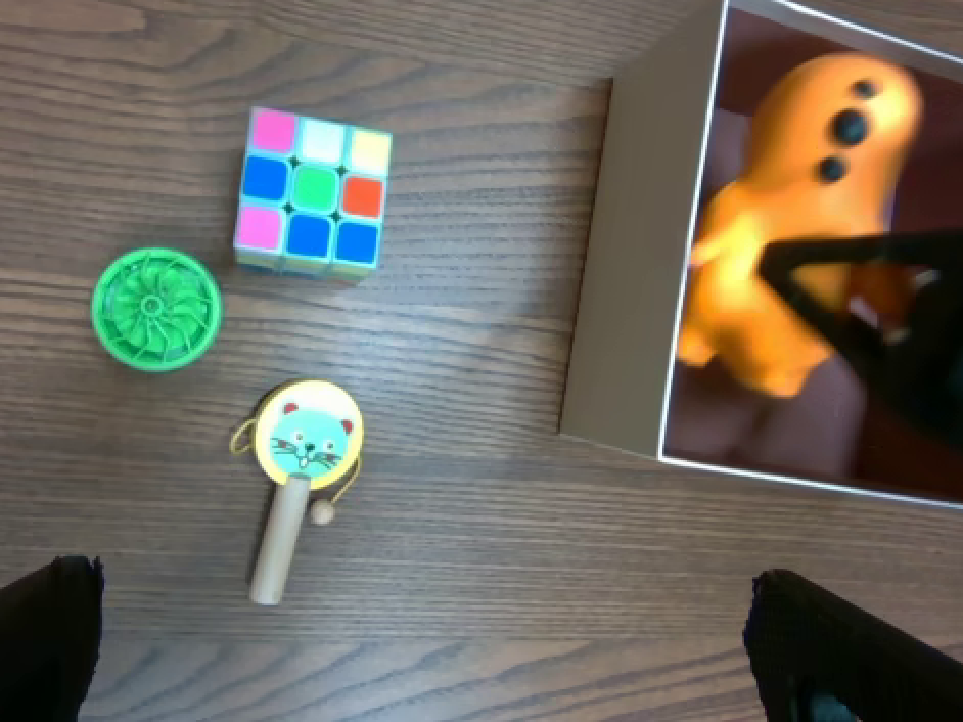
Q: Suppose the photo is turned upside down. Does the wooden cat-face rattle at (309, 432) end up nearer the bottom than the green disc?
A: no
Q: If each object's y is its pixel distance from the top edge of the image, which is nearer zero, the orange toy or the wooden cat-face rattle?
A: the orange toy
Q: Would the wooden cat-face rattle be in the half of this photo touching the neighbouring image if the neighbour went on the left?
A: yes
Q: Counting pixel columns from the left edge, does the orange toy sit in a lower-numbered column than the green disc?
A: no
Q: Dragging the mouse pointer from the green disc to the orange toy in this image, which way would it move, left or right?
A: right
